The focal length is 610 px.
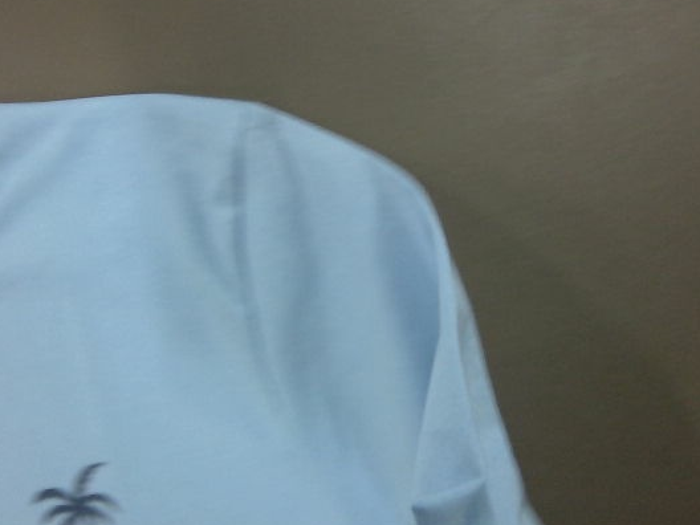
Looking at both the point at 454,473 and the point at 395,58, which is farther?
the point at 395,58

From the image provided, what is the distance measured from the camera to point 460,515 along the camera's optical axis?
175 millimetres

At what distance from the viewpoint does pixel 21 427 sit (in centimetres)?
24.4

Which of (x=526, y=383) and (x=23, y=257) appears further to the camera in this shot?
(x=23, y=257)

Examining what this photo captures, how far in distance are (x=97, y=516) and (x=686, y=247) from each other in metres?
0.233

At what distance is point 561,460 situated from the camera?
21.9 centimetres

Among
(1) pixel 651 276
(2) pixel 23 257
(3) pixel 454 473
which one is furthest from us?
(2) pixel 23 257

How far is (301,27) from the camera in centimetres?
27.3

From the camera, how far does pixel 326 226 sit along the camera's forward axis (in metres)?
0.235

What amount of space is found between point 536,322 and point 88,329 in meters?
0.176

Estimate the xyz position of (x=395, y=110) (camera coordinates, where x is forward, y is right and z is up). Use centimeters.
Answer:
(25.5, 1.9, 6.3)

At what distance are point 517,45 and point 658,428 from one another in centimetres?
15.2

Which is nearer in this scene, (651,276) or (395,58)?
(651,276)

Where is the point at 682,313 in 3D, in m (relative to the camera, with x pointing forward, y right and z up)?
(0.214, 0.117, -0.018)

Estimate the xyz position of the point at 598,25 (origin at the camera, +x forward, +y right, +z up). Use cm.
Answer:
(23.4, 9.6, 9.1)

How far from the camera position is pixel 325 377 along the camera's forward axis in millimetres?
218

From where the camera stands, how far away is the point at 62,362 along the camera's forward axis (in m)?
0.247

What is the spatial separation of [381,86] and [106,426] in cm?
17.4

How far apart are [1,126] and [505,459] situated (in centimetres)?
26.4

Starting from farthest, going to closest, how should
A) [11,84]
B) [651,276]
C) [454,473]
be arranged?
[11,84] > [651,276] > [454,473]

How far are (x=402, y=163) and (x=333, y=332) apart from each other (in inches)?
3.05

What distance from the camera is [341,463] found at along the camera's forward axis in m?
0.206

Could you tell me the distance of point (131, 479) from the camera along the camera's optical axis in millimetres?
225
